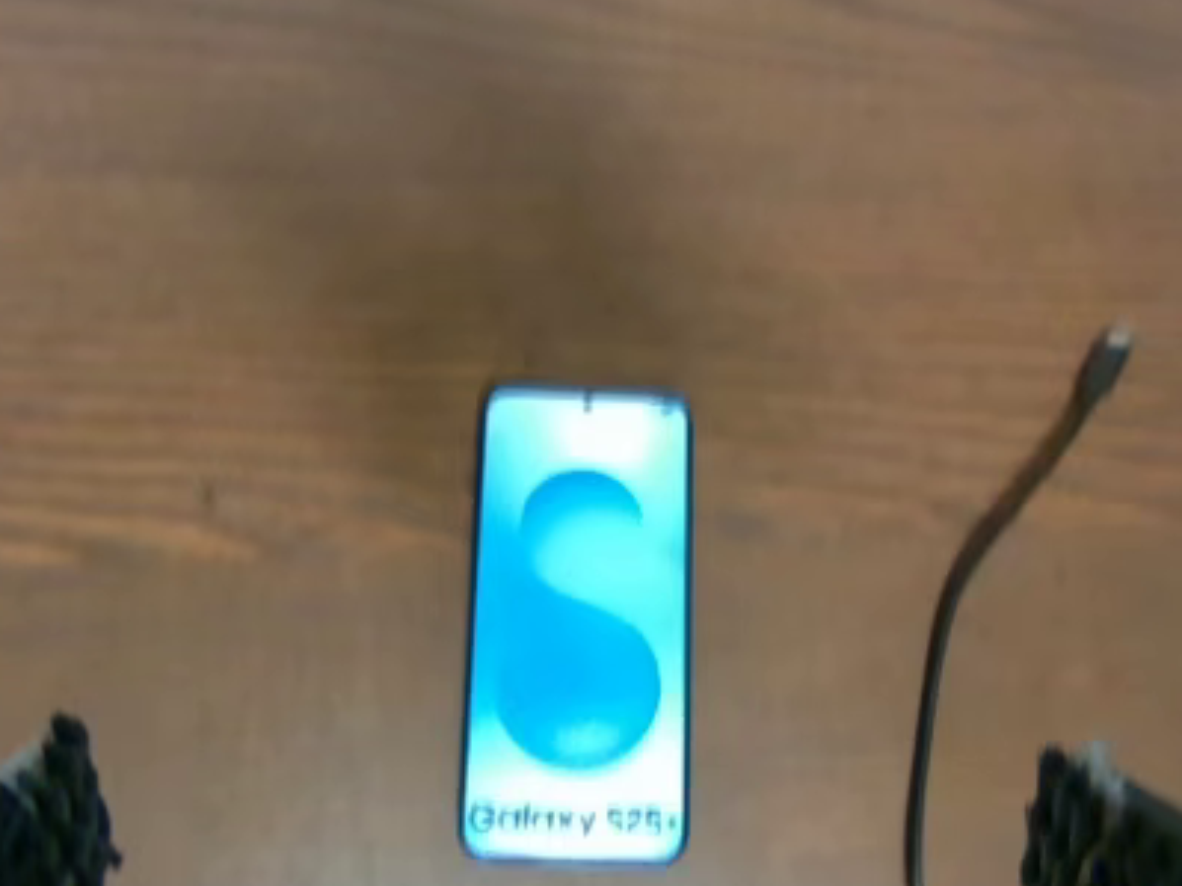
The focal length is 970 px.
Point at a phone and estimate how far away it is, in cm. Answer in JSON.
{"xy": [576, 783], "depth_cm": 31.5}
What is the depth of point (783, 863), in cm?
32.2
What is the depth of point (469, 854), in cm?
31.3
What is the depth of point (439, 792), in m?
0.318
